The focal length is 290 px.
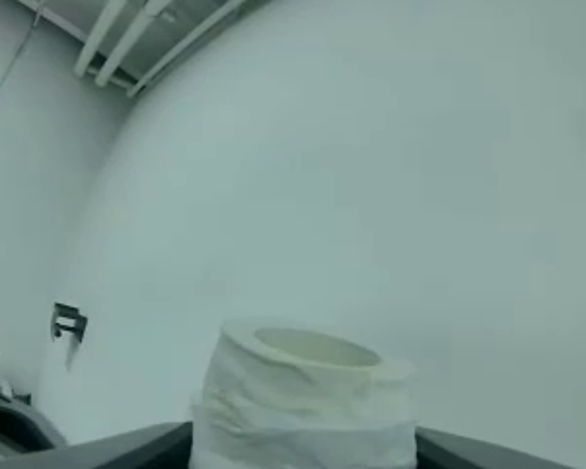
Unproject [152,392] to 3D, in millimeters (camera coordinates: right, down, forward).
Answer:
(-279, 299, 489)

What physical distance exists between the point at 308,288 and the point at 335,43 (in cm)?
60.7

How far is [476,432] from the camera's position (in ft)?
0.640

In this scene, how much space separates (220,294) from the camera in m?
0.485

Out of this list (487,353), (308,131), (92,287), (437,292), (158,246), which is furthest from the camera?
(92,287)

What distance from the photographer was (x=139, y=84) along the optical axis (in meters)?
1.988

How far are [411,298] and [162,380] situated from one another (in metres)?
0.470

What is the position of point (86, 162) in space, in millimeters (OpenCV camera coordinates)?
(-1506, -579, 1942)

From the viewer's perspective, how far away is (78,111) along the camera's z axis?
1.922 metres

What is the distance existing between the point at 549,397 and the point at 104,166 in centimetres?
241.8

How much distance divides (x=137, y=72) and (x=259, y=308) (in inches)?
90.74

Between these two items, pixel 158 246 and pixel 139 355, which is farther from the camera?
pixel 158 246

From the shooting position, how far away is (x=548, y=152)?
273mm

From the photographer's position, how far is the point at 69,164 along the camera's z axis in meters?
1.845

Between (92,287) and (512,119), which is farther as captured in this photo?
(92,287)

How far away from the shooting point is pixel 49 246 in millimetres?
1674

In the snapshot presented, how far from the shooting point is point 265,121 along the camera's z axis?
66.8cm

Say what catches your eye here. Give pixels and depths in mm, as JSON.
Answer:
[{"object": "holder", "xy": [71, 320], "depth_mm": 917}]
